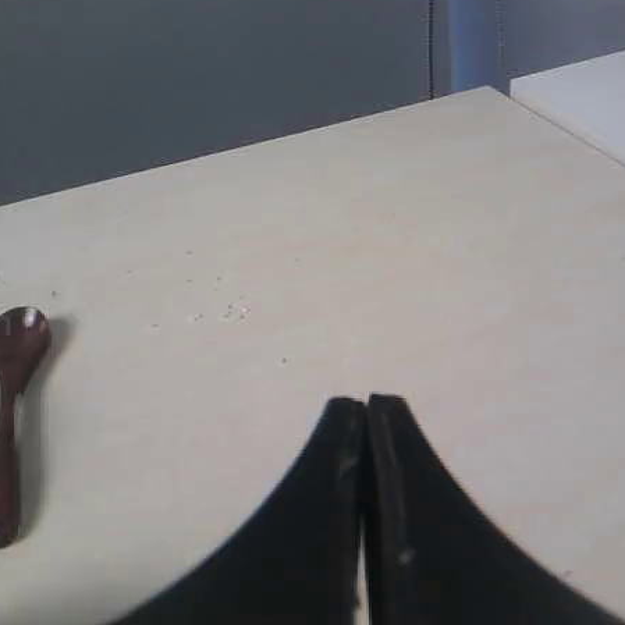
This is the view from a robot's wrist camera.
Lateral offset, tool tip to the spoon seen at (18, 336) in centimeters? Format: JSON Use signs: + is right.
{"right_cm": -21.8}
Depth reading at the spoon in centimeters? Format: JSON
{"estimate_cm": 43.5}
